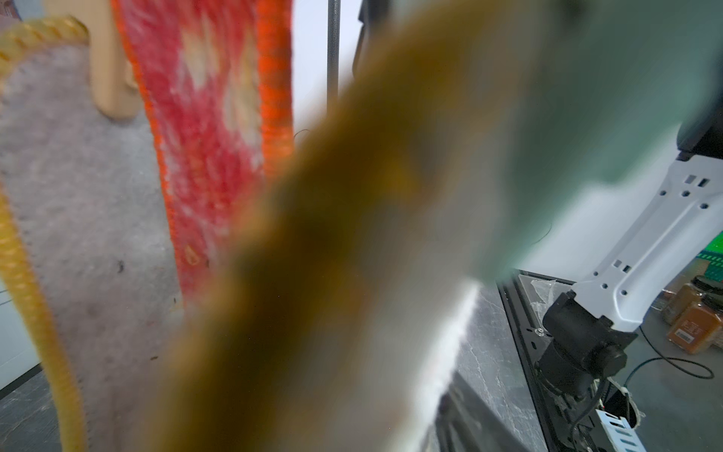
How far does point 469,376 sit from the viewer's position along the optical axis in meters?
0.411

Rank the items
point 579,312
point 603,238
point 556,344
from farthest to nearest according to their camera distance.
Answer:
1. point 603,238
2. point 556,344
3. point 579,312

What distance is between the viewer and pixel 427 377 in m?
0.068

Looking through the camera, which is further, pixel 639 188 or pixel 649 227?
pixel 639 188

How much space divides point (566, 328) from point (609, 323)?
1.81 inches

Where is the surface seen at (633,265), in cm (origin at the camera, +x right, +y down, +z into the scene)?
(33.5, 4.1, 30.6)

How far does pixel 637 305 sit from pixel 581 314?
58 mm

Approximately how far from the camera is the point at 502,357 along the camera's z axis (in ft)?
1.463

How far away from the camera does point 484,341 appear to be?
0.472m

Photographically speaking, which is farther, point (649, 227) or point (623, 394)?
point (623, 394)

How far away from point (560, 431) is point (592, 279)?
0.653ft

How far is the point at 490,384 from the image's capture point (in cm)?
40.2

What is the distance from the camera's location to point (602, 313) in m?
0.329

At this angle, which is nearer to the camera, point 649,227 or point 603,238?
point 649,227

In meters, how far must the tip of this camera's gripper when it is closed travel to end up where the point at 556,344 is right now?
0.423

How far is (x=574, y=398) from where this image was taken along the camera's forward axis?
0.377 meters

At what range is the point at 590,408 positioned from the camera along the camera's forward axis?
0.367 m

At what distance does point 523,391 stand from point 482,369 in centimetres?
6.2

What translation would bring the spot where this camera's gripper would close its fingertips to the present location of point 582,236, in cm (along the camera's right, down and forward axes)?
(53.0, -3.4, 50.2)

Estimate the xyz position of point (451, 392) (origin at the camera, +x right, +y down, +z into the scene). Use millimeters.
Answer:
(26, 43, 71)

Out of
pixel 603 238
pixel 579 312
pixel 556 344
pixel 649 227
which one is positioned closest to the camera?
pixel 649 227

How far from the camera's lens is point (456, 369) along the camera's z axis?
1.366 feet

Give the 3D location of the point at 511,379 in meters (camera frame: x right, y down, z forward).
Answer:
(0.251, 0.230, 0.413)

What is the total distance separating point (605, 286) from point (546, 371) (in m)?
0.155

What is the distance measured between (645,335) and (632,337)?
26.6cm

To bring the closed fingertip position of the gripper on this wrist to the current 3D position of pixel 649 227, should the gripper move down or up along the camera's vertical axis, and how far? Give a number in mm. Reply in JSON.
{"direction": "up", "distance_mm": 53}
